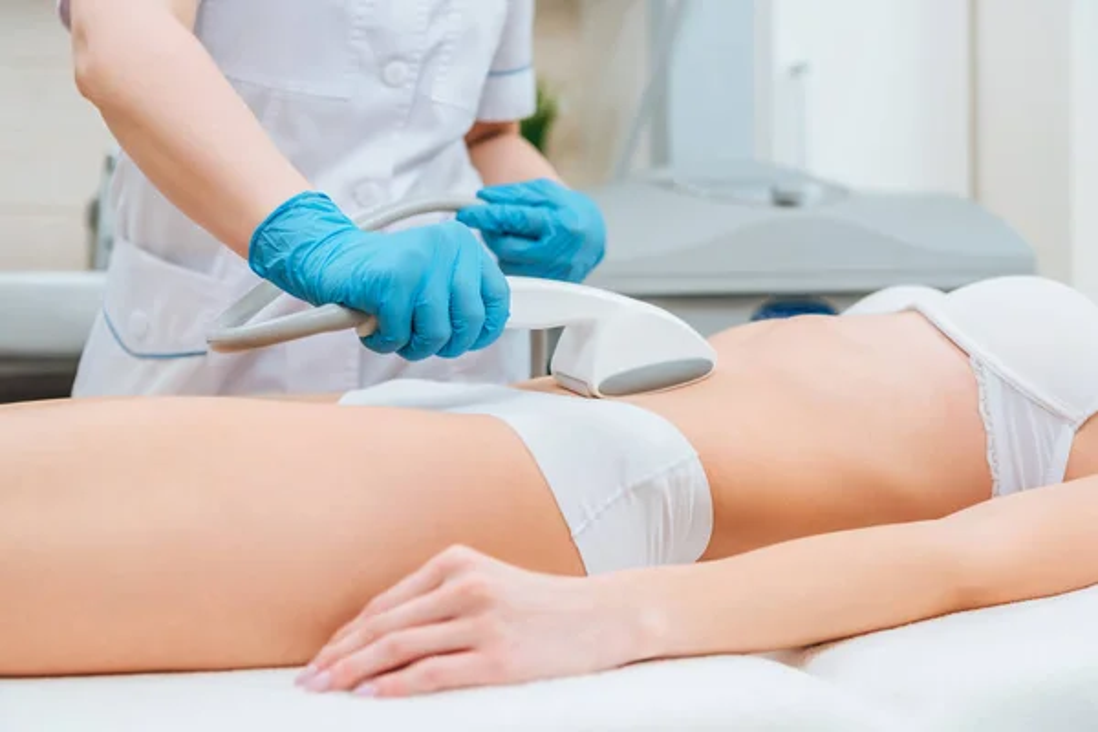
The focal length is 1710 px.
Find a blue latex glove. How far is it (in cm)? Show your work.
Pixel: (387, 277)
Edges: (255, 233), (505, 317)
Span in the image = √((505 - 255)² + (317 - 233)²) = 264 px
Physical span ≈ 14.7 cm
Depth = focal length · physical span / span in the image = 1710 · 14.7 / 264 = 95.2 cm
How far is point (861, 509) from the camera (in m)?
1.021
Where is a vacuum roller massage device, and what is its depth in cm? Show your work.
Pixel: (584, 315)
Edges: (229, 308), (712, 348)
Span in the image = √((712 - 229)² + (348 - 308)²) = 485 px
Physical span ≈ 28.6 cm
Depth = focal length · physical span / span in the image = 1710 · 28.6 / 485 = 100.8 cm
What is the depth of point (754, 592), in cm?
85.8
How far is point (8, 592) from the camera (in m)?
0.807
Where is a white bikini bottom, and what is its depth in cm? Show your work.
Pixel: (590, 467)
Edges: (348, 394), (710, 529)
Span in the image = √((710 - 348)² + (529 - 394)²) = 386 px
Physical span ≈ 21.3 cm
Depth = focal length · physical span / span in the image = 1710 · 21.3 / 386 = 94.4 cm
